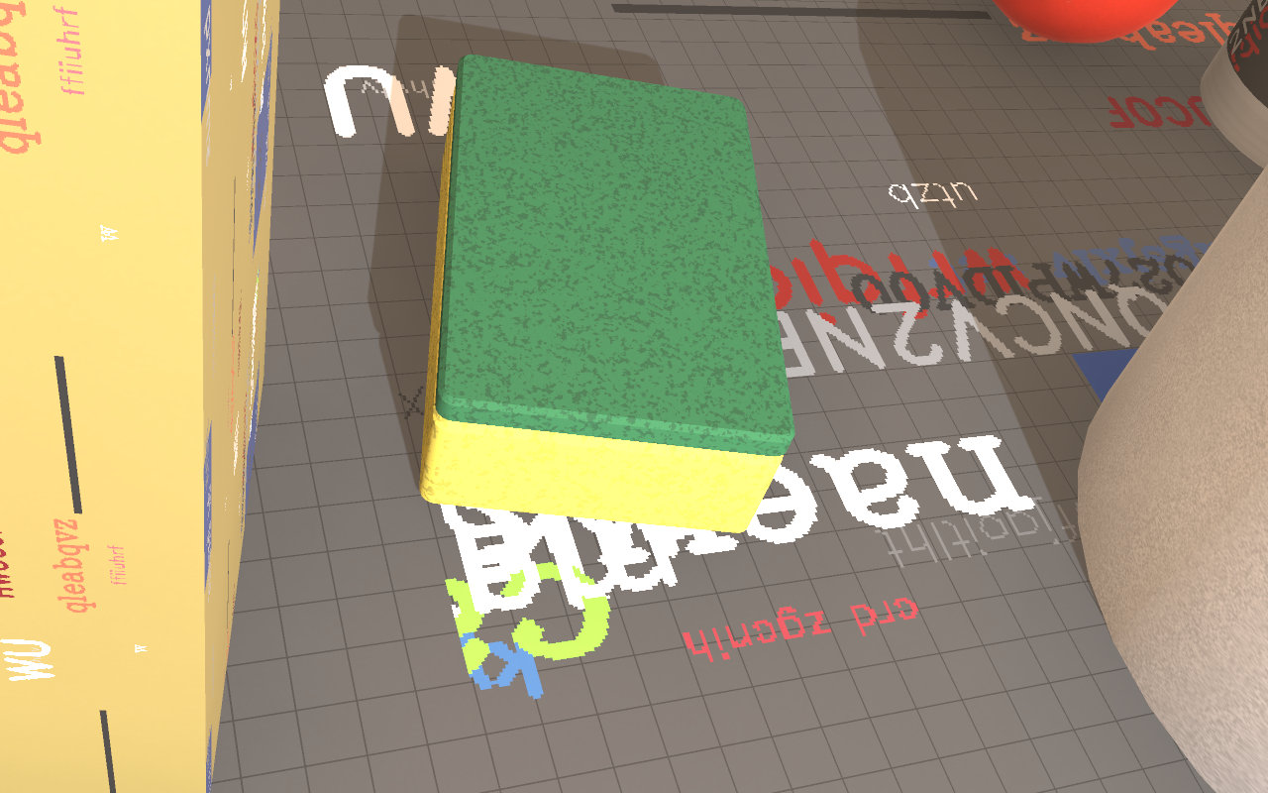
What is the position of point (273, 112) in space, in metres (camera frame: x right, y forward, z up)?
(-0.055, 0.211, 0.044)

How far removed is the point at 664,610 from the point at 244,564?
0.244 ft

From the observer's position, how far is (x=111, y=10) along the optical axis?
0.098m

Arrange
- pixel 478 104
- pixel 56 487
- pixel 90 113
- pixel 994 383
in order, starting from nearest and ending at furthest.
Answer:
pixel 90 113
pixel 56 487
pixel 478 104
pixel 994 383

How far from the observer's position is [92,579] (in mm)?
153

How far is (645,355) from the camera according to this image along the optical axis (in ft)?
0.806

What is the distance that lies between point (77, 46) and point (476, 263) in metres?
0.151

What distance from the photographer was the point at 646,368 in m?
0.244

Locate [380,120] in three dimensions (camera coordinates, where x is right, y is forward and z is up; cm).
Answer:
(-5.9, 31.8, 6.4)

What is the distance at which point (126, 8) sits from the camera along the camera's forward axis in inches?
3.86

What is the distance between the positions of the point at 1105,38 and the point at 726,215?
177 mm

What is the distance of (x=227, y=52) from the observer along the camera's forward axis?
0.403ft

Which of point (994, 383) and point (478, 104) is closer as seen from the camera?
point (478, 104)

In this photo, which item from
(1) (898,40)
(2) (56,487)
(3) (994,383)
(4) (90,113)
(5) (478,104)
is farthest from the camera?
(1) (898,40)

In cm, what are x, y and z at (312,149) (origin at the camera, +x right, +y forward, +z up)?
(-7.2, 30.7, 5.5)

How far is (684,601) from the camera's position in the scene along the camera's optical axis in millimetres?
251

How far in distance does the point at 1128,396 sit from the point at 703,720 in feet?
0.375

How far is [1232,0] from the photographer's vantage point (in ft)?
1.497

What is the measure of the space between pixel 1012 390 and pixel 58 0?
24.8 cm

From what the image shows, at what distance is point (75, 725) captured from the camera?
17.8 centimetres

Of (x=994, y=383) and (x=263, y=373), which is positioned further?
(x=994, y=383)

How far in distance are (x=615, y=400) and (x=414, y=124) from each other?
0.115 m
